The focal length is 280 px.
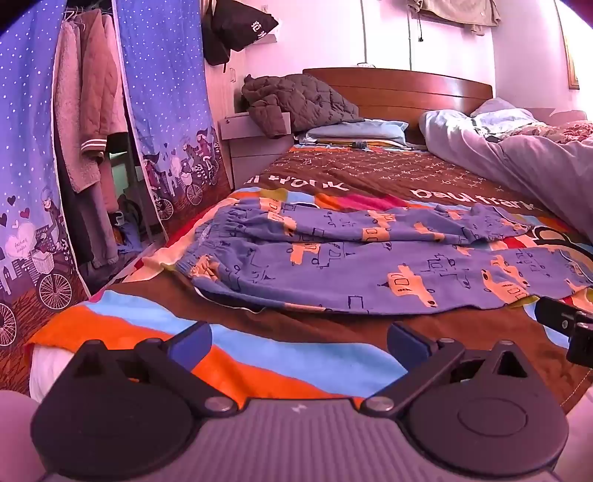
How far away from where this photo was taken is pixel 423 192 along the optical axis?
2.173 ft

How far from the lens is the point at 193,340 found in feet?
0.336

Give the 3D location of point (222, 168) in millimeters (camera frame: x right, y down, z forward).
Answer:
(-407, -467, 1371)

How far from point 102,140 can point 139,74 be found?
1.093 ft

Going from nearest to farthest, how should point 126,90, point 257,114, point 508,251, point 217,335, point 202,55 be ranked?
point 217,335 → point 508,251 → point 126,90 → point 202,55 → point 257,114

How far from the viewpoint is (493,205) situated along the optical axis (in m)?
0.581

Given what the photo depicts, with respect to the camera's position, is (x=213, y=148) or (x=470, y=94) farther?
(x=470, y=94)

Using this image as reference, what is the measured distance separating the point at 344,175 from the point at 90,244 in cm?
78.9

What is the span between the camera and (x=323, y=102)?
1583mm

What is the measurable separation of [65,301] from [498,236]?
3.193 feet

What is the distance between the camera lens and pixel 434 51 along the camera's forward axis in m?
1.476

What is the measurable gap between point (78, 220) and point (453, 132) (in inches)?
60.65

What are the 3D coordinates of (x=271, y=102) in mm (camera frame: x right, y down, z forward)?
(-160, -882, 1396)

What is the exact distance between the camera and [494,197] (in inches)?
25.32

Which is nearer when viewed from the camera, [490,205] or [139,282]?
[139,282]

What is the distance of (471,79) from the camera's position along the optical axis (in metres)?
1.508

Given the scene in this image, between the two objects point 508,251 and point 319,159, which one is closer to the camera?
point 508,251

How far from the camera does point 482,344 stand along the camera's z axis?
0.196m

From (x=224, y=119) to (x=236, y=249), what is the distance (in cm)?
142.5

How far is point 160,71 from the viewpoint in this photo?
80.5 centimetres

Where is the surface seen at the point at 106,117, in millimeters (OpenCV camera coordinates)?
(-555, -402, 573)

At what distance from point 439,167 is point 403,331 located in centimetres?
110.0

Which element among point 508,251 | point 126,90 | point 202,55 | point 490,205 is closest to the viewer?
point 508,251
